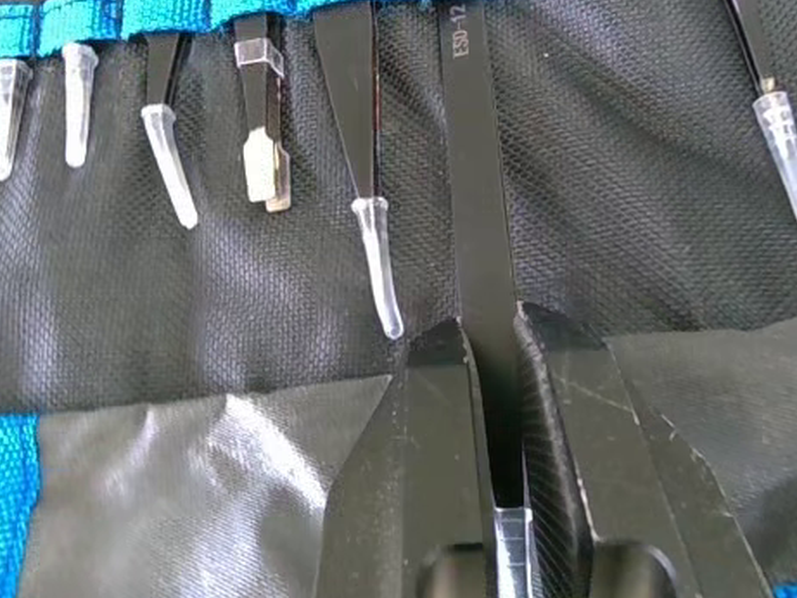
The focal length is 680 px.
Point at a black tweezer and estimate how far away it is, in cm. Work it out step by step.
Position in the image: (163, 47)
Opposite edges: (159, 35), (172, 202)
Size in the image = √((172 - 159)² + (202 - 35)²) = 168 px
Real size ≈ 3.4 cm
Distance from the camera = focal length · real size / size in the image = 680 · 3.4 / 168 = 13.8 cm
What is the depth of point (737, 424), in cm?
10.5
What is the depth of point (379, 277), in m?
0.118
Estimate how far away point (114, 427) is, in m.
0.120
